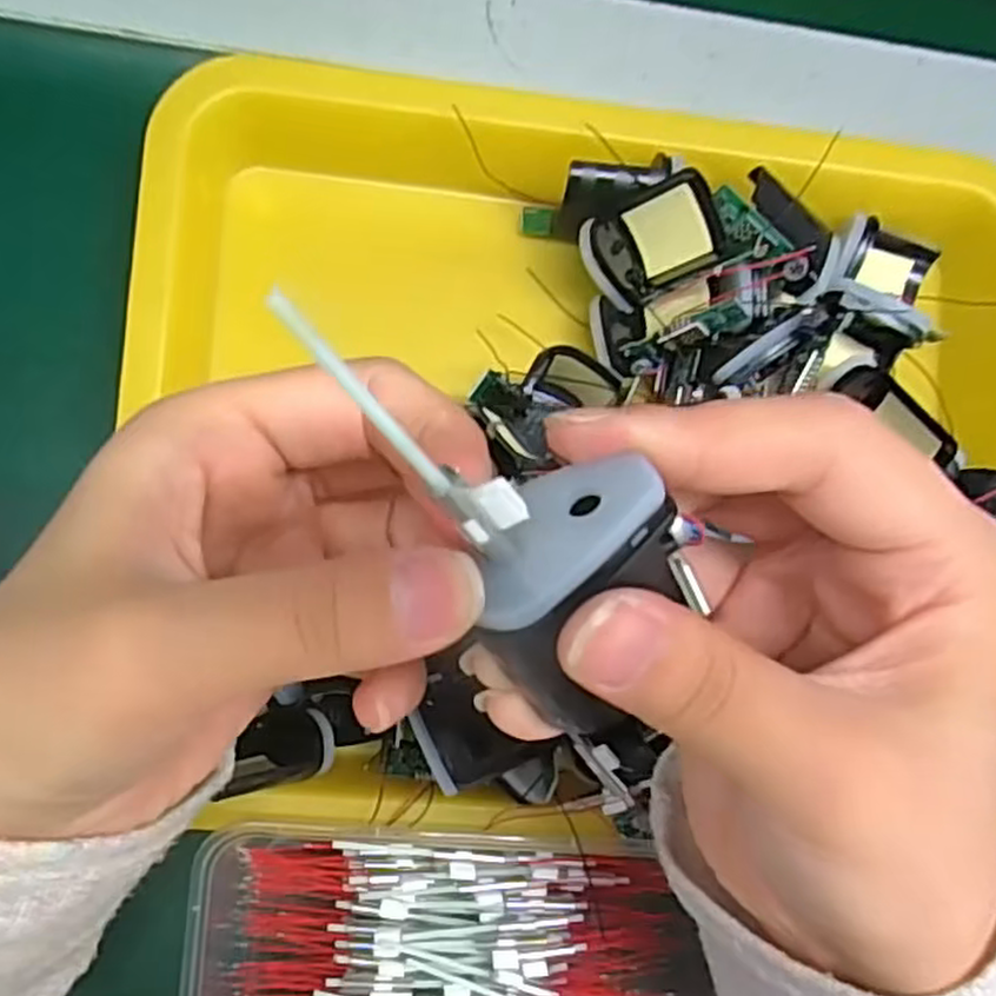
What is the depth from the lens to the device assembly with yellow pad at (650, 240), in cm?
29.8
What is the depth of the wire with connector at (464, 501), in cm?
10.7
